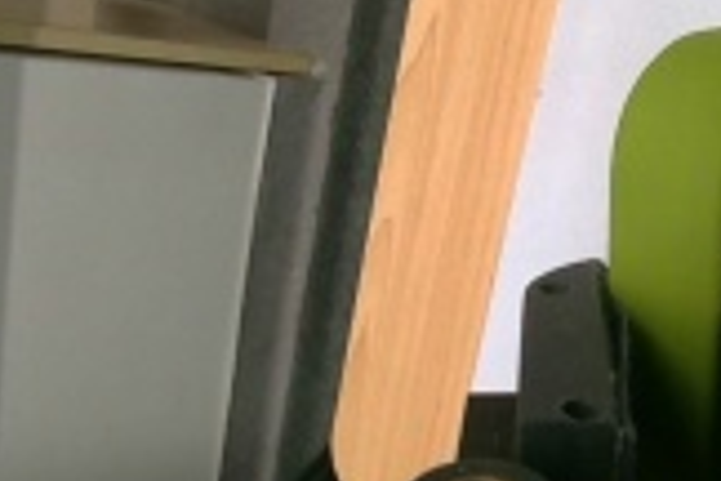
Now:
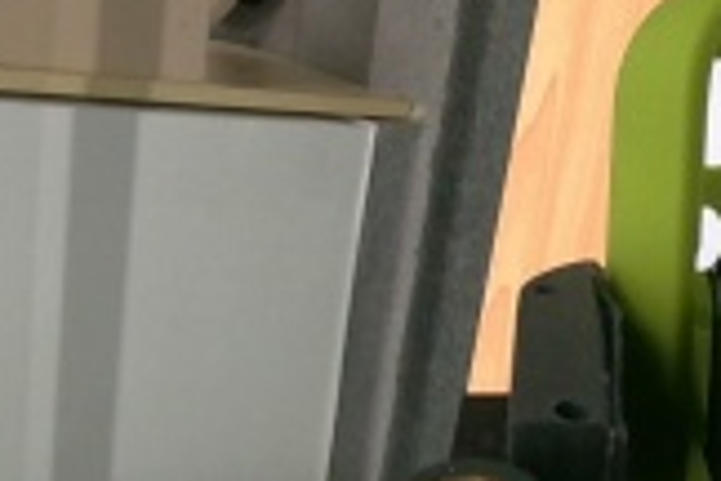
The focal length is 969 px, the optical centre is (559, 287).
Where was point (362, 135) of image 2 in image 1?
[261, 90]
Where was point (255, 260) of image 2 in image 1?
[149, 216]
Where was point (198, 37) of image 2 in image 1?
out of view
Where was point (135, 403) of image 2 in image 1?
[22, 361]
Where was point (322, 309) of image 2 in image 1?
[219, 267]
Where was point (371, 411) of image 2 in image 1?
[270, 371]
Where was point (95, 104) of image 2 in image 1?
out of view
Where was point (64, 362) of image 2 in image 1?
out of view
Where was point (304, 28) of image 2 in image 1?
out of view
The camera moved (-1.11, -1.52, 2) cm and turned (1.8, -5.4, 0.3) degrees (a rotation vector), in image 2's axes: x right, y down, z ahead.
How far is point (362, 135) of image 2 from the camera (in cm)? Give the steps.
Same point in image 1: (261, 90)
Lens distortion: small
Without the rotation = (261, 90) rotated by (-1.8, 5.4, -0.3) degrees = (359, 127)
Parallax in y = 127 - 135 = -8 px, too small to triangulate
Estimated depth ≈ 139.6 cm
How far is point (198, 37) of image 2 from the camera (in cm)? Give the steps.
Same point in image 1: out of view, so can't triangulate
Estimated depth ≈ 122.1 cm
